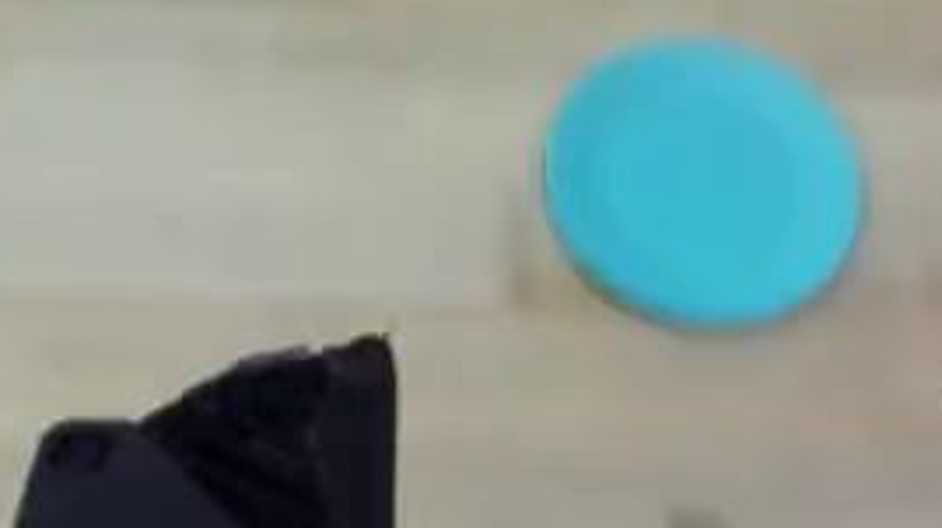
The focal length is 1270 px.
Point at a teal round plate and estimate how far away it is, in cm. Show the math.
Pixel: (705, 180)
Opposite edges: (548, 183), (859, 183)
Apparent size = 859 − 548 = 311 px
Actual size ≈ 11.4 cm
Distance = focal length × actual size / apparent size = 1270 × 11.4 / 311 = 46.6 cm
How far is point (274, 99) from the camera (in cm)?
47.4
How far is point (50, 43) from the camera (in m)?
0.478
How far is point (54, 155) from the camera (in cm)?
46.1
